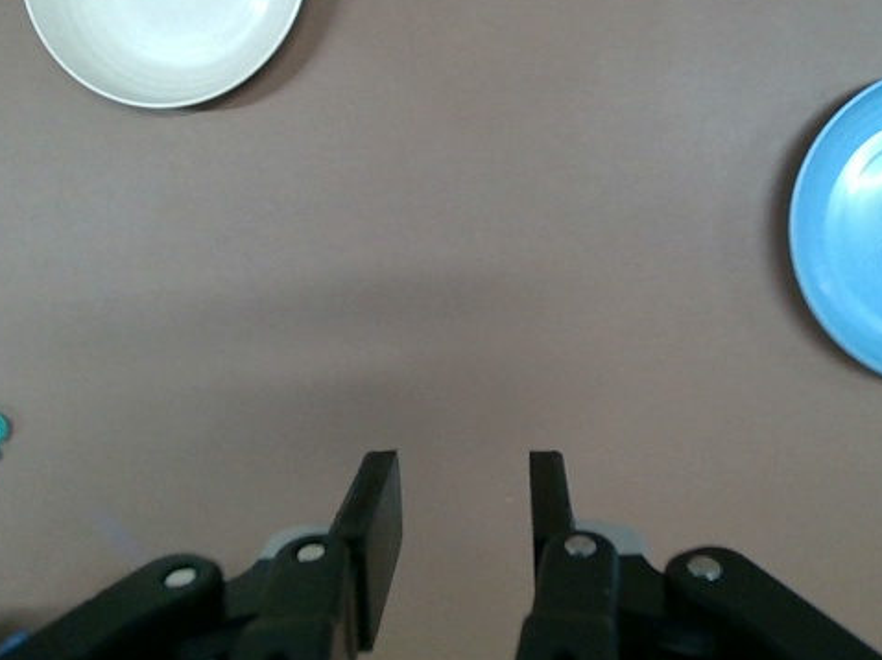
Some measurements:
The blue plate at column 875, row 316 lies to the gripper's right.
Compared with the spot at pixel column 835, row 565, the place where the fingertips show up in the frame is higher.
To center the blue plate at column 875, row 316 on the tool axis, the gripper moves 24.2 cm right and 2.9 cm down.
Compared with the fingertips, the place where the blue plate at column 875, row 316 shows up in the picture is higher.
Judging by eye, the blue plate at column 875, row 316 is 44.4 cm from the camera.
